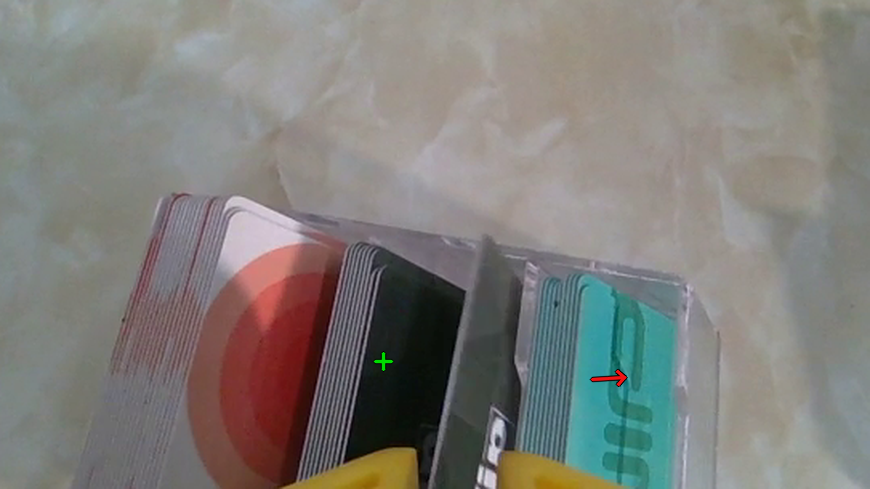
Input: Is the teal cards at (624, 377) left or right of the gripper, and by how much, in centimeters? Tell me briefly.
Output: 3.6 cm right or so.
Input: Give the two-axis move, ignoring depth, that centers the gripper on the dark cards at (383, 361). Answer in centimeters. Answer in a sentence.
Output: Go 1.4 cm left and 0.1 cm up.
